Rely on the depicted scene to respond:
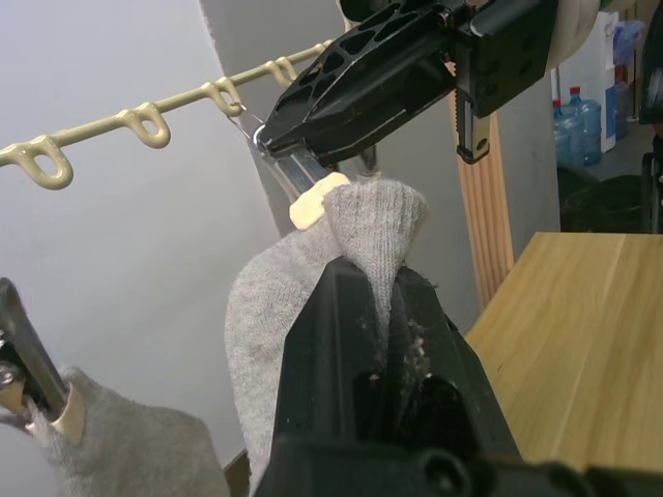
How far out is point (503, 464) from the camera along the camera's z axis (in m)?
0.05

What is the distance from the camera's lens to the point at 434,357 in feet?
0.21

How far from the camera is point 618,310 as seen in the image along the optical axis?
1.199ft

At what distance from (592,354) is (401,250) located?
1.123 feet

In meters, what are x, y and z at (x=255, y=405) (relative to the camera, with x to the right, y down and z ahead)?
(-0.019, 0.040, 0.102)

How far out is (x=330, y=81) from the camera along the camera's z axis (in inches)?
4.94

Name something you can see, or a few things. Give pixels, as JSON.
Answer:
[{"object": "clip", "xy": [301, 178]}]

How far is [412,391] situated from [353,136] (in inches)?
3.64

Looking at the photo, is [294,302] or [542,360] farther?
[542,360]

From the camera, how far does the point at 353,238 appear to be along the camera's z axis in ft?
0.27

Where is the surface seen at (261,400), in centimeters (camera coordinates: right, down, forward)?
(-1.7, 3.8, 10.2)

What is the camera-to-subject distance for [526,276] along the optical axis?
47.1 cm

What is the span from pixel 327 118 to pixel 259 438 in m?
0.09

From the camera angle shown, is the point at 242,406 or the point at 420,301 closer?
the point at 420,301

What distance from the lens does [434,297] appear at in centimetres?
7.4

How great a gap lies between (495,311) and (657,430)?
0.18 m

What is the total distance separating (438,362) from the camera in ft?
0.21

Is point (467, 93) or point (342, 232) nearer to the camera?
point (342, 232)
